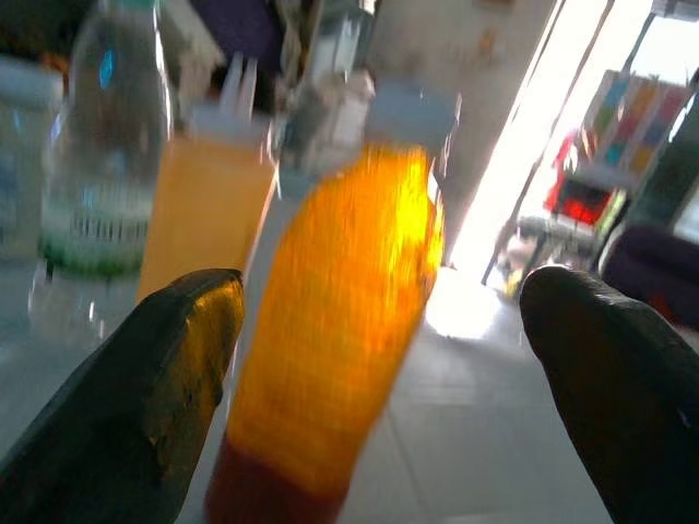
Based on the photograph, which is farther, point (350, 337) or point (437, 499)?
point (437, 499)

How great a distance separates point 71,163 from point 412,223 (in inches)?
7.02

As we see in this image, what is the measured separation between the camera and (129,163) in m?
0.216

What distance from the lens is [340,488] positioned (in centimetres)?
14.3

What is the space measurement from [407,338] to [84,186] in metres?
0.177

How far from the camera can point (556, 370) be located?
8.7cm

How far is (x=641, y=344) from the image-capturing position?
0.067 metres

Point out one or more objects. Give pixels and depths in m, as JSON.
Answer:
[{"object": "juice bottle", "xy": [339, 328], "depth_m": 0.124}]

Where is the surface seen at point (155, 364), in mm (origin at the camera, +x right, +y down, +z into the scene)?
(-27, 15, 61)

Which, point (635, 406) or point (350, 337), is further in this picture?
point (350, 337)

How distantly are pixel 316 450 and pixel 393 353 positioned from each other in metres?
0.039

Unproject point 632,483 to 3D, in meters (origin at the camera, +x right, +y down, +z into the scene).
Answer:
(0.044, 0.035, 0.068)

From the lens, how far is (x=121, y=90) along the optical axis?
0.690 ft

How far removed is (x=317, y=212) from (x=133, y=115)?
0.140m

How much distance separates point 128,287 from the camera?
0.234 meters

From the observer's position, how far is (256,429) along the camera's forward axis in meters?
0.139

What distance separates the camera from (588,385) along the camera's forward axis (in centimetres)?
7.7

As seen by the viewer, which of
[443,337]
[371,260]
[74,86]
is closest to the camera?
[371,260]
